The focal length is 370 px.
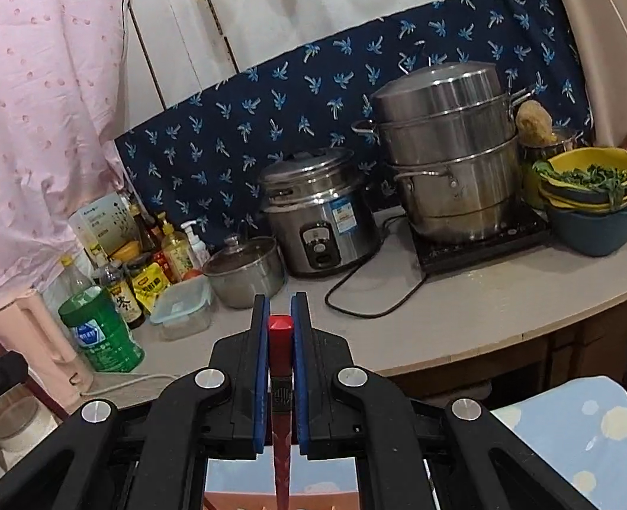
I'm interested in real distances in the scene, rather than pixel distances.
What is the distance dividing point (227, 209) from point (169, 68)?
51.8cm

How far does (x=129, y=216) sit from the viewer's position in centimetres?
109.7

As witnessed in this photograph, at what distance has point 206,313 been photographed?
2.569 feet

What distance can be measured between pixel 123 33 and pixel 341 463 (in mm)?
1332

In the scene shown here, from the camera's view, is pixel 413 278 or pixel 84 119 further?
pixel 84 119

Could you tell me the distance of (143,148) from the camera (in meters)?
1.05

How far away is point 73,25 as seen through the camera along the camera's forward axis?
30.33 inches

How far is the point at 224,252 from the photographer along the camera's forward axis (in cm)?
84.1

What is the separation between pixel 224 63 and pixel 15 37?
2.177 ft

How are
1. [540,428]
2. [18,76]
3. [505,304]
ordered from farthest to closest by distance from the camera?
[18,76] → [505,304] → [540,428]

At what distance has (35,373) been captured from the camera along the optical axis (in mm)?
522

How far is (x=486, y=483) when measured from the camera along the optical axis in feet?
0.16

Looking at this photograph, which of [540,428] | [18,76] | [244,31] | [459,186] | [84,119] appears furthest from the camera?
[244,31]

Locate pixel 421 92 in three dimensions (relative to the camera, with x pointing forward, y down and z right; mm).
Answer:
(551, -264, 186)

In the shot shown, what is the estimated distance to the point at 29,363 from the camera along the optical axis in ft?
1.69

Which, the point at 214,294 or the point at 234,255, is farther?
the point at 214,294

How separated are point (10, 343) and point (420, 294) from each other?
77.3cm

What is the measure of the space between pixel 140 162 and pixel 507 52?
3.831 feet

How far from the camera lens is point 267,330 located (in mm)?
100

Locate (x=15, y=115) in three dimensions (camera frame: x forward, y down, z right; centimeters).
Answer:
(68.2, -35.2, -78.8)

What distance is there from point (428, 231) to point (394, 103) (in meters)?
0.26

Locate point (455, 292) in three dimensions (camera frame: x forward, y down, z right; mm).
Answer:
(624, 72, 255)

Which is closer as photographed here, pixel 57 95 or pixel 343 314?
pixel 343 314
